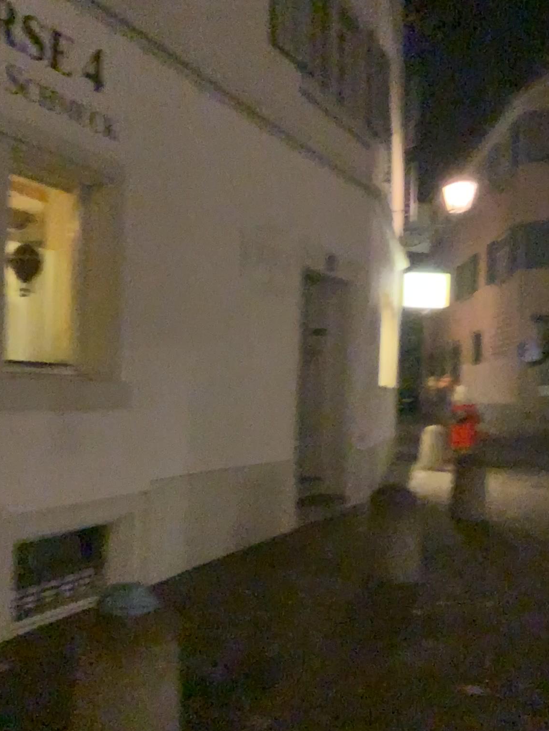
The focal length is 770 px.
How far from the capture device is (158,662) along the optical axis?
2632 mm

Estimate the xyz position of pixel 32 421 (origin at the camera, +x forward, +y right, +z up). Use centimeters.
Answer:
(414, -130, -30)

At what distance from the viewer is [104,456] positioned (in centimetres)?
472

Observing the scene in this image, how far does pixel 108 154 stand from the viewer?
182 inches

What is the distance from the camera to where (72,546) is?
4597 mm

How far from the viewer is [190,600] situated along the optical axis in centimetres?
483

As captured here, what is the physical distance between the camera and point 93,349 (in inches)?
186

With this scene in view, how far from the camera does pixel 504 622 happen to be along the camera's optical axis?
473 centimetres

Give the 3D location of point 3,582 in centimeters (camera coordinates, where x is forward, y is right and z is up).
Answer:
(399, -140, -113)

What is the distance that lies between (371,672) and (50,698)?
60.1 inches

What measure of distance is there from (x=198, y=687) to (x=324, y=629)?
1.03 m

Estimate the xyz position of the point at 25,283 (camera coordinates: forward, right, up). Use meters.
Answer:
(4.54, -1.47, 0.48)

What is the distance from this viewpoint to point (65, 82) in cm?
430

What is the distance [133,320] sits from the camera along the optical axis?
192 inches

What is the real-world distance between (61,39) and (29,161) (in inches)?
28.6
